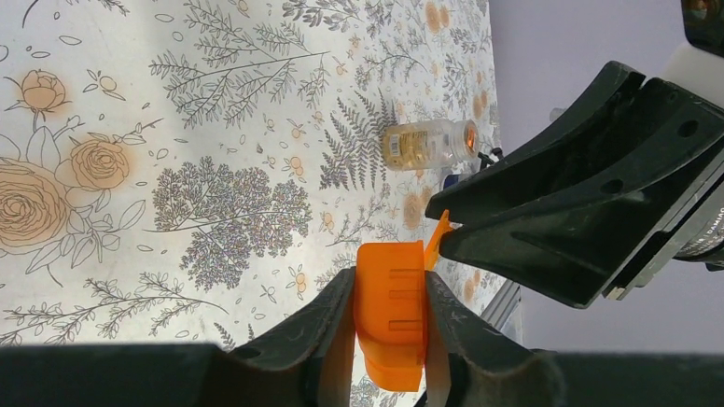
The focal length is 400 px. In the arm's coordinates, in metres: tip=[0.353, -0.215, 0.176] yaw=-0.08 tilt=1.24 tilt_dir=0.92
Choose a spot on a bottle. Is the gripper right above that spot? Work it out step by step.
Bottle: pixel (432, 144)
Going straight down, the gripper lands at: (156, 266)
Offset right in the picture ≈ 0.232 m
Offset up in the picture ≈ 0.115 m
Picture right, in the arm's axes = (cos(yaw), sin(yaw)) = (cos(-0.08), sin(-0.08)) = (0.997, -0.080)
Picture up, in the arm's axes = (-sin(yaw), cos(yaw)) = (0.080, 0.997)
Move = offset right × picture right + offset up × picture up = 0.232 × (0.997, -0.080) + 0.115 × (0.080, 0.997) = (0.241, 0.096) m
Goal = tip + move = (0.353, -0.215) + (0.241, 0.096) = (0.594, -0.119) m
Length of the move = √(0.241² + 0.096²) = 0.259 m
Lined up (within 0.02 m)? 0.259 ≥ 0.02, so no
